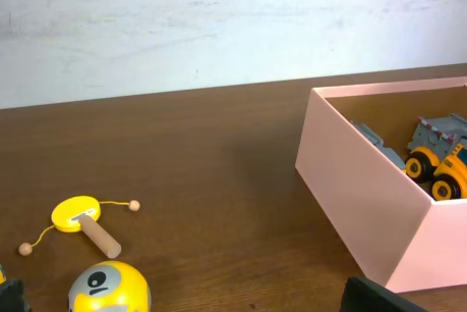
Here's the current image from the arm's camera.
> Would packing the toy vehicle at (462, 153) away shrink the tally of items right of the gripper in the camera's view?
yes
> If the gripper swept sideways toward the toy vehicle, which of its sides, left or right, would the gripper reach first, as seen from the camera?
left
